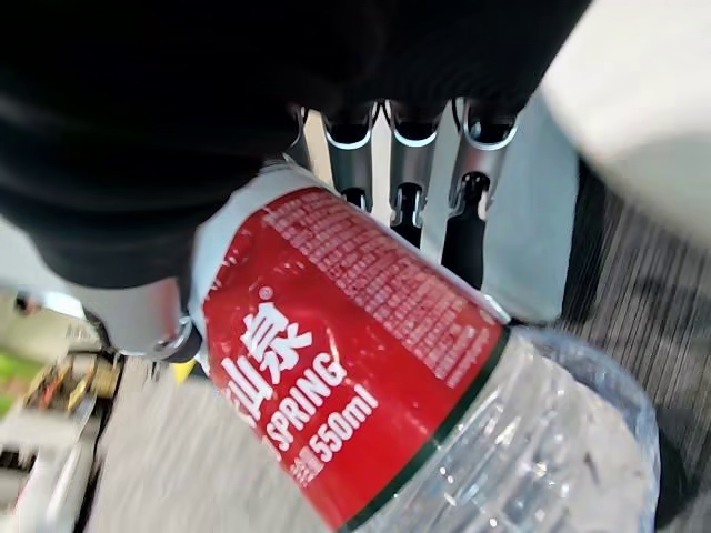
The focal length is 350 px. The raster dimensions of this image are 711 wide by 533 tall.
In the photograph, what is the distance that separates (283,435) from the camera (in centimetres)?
6.1

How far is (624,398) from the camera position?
0.094 meters

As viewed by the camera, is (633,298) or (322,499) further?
(633,298)

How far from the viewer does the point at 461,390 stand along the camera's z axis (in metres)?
0.054

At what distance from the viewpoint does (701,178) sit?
0.167 metres

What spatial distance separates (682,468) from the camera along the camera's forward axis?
0.434m

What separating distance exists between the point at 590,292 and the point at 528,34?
69.3 centimetres

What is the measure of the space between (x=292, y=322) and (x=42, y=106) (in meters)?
0.043

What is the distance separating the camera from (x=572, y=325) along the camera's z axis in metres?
0.604

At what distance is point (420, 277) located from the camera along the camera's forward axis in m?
0.066

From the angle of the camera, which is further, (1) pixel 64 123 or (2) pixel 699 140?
(2) pixel 699 140

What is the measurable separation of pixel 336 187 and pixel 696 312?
2.061 ft

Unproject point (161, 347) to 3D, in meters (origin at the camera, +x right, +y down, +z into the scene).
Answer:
(-0.040, 0.015, 0.080)

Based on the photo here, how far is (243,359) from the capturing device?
6.7cm

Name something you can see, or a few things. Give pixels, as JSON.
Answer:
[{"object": "bottle", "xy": [379, 366]}]

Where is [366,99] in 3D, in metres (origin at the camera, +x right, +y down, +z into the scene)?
(0.005, -0.030, 0.057)

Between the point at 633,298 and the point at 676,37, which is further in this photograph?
the point at 633,298

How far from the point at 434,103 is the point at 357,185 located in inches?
2.38
